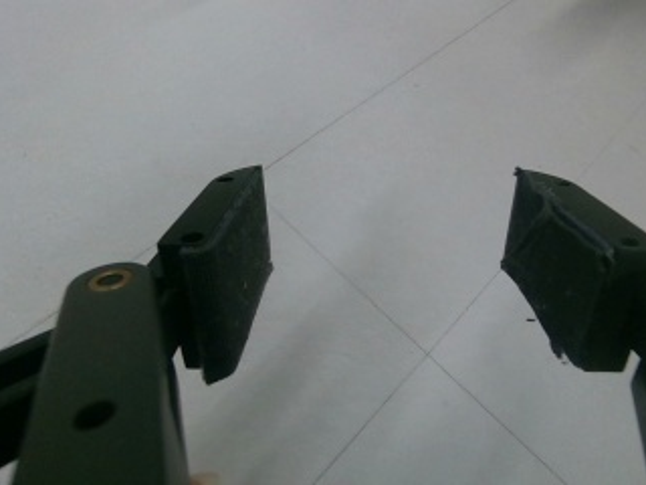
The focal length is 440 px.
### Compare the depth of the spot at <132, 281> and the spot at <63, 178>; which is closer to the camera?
spot at <132, 281>

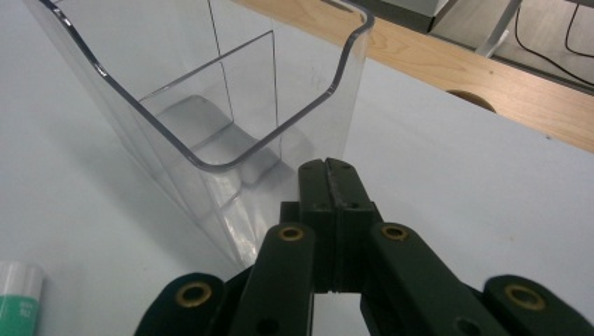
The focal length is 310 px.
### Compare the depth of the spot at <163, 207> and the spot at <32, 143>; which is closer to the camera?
spot at <163, 207>

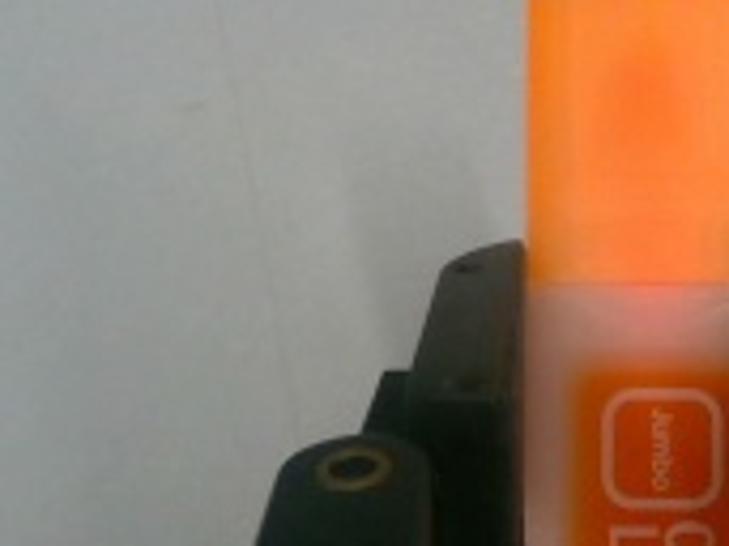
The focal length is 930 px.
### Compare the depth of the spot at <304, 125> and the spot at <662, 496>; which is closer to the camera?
spot at <662, 496>

